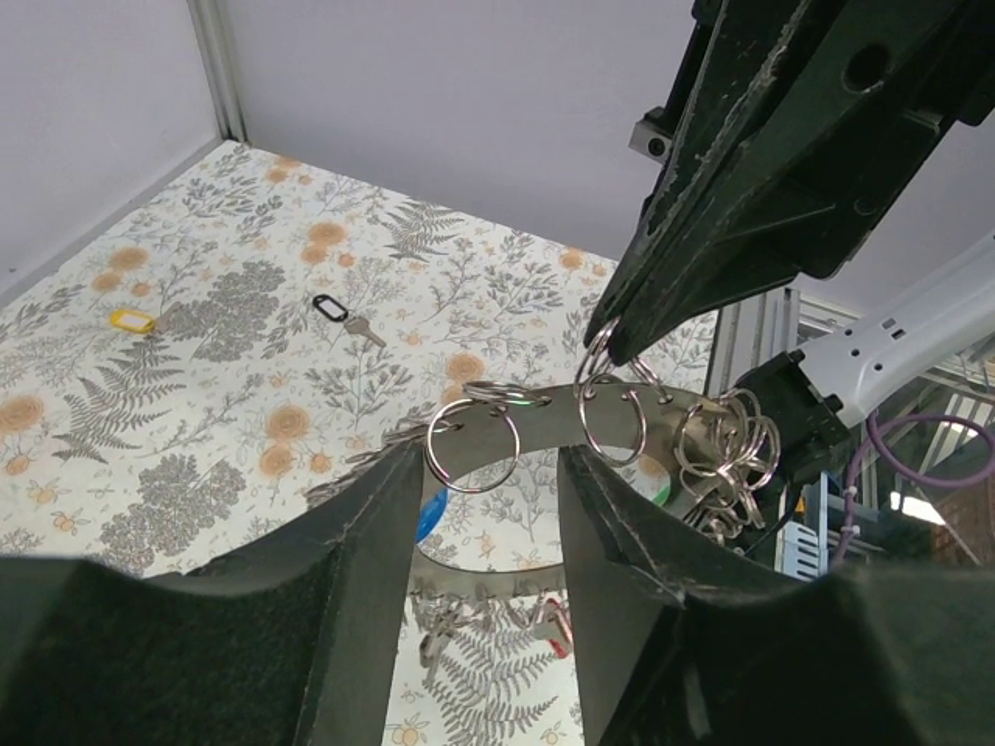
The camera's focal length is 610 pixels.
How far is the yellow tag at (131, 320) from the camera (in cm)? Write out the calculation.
True size ~ 4.7 cm
Edges: (110, 316), (154, 325)
Size in pixels = sqrt((154 - 110)**2 + (325 - 316)**2) = 45 px
Distance = focal length * true size / size in pixels = 610 * 4.7 / 45 = 63.7 cm
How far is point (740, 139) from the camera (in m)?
0.135
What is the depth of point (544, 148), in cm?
75.2
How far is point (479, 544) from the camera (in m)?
0.512
